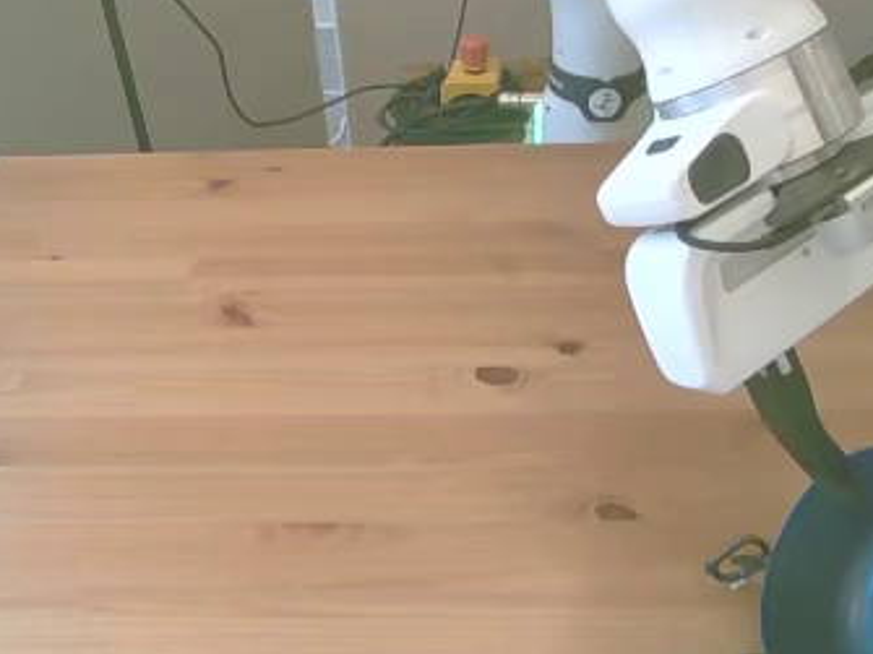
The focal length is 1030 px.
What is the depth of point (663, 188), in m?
0.441
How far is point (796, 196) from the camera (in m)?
0.467
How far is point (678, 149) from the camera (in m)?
0.460
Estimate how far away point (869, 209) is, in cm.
49.2
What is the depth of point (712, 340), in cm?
45.1
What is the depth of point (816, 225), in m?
0.482
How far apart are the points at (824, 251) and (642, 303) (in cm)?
9.0
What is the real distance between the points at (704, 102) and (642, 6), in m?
0.051
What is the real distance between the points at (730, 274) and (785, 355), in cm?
5.0
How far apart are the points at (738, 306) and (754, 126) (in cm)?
8.0
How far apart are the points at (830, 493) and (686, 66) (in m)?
0.223
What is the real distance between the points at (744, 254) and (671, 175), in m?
0.055
